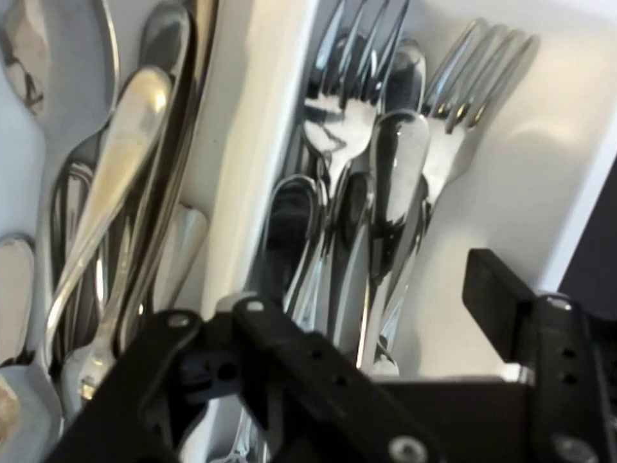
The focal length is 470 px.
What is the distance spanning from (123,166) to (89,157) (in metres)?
0.014

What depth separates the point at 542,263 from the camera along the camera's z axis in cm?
15.8

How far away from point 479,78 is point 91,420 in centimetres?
15.1

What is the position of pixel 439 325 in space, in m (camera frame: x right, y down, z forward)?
(0.052, 0.037, 0.189)

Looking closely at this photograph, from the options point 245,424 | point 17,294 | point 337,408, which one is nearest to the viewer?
point 337,408

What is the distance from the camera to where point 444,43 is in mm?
161

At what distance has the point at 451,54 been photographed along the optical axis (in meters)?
0.159

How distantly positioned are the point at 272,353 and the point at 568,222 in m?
0.111

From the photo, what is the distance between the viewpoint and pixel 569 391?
8.4cm

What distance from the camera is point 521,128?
16.4 cm

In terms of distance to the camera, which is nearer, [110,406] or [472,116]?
[110,406]

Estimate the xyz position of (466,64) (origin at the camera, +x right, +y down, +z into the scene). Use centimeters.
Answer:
(5.3, -5.6, 16.0)

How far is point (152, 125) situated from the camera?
145 millimetres

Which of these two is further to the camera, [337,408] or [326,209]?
[326,209]

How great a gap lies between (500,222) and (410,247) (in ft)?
0.107

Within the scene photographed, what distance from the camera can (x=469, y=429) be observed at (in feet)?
0.276

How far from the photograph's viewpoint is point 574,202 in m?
0.152

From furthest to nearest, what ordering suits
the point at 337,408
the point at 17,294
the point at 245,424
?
1. the point at 245,424
2. the point at 17,294
3. the point at 337,408

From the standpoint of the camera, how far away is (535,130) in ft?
0.527

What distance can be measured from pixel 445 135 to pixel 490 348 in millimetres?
78

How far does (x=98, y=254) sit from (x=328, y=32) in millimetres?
103

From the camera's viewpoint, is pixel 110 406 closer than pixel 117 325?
Yes

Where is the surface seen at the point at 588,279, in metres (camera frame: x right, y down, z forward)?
(0.125, 0.021, 0.214)
